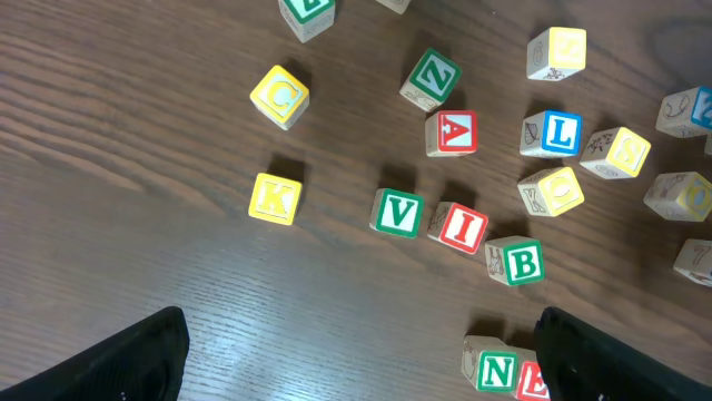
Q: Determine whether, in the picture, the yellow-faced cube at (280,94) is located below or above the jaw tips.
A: Above.
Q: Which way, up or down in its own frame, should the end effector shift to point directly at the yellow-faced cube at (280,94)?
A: Up.
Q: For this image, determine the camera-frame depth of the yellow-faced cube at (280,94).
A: Roughly 243 mm.
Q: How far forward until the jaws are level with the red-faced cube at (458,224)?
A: Roughly 154 mm.
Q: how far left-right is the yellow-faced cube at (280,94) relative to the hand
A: Left by 52 mm.
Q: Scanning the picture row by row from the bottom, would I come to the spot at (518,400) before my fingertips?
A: Yes.
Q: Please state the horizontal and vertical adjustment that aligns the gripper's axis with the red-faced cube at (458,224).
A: Right by 72 mm / down by 56 mm.
